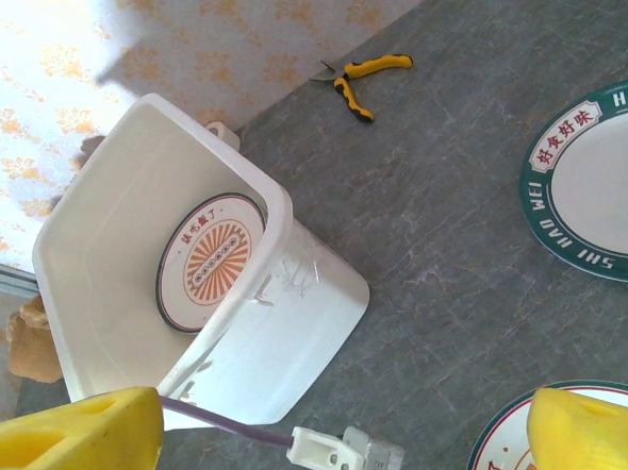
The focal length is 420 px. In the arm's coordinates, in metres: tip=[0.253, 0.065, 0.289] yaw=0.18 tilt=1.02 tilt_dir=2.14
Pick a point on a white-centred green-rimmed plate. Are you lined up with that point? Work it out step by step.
White-centred green-rimmed plate: pixel (617, 181)
Going straight down, the gripper lands at: (546, 439)
Offset right in the picture ≈ 0.095 m
Offset up in the picture ≈ 0.191 m
Picture right, in the arm's axes = (cos(yaw), sin(yaw)) = (cos(0.18), sin(0.18)) = (0.984, 0.179)
Picture up, in the arm's axes = (-sin(yaw), cos(yaw)) = (-0.179, 0.984)
Move = offset right * picture right + offset up * picture up = 0.095 * (0.984, 0.179) + 0.191 * (-0.179, 0.984) = (0.059, 0.205) m
Target = tip + move = (0.253, 0.065) + (0.059, 0.205) = (0.312, 0.270) m
Distance to move = sqrt(0.059^2 + 0.205^2) = 0.213 m
Lined up (within 0.02 m)? 0.213 >= 0.02, so no
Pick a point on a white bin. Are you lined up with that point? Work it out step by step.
White bin: pixel (288, 340)
Going straight down, the gripper lands at: (546, 439)
Offset right in the picture ≈ -0.166 m
Offset up in the picture ≈ 0.075 m
Picture right, in the arm's axes = (cos(yaw), sin(yaw)) = (cos(0.18), sin(0.18)) = (0.984, 0.179)
Picture up, in the arm's axes = (-sin(yaw), cos(yaw)) = (-0.179, 0.984)
Move = offset right * picture right + offset up * picture up = -0.166 * (0.984, 0.179) + 0.075 * (-0.179, 0.984) = (-0.177, 0.044) m
Target = tip + move = (0.253, 0.065) + (-0.177, 0.044) = (0.076, 0.109) m
Distance to move = sqrt((-0.177)^2 + 0.044^2) = 0.182 m
Lined up (within 0.02 m)? 0.182 >= 0.02, so no
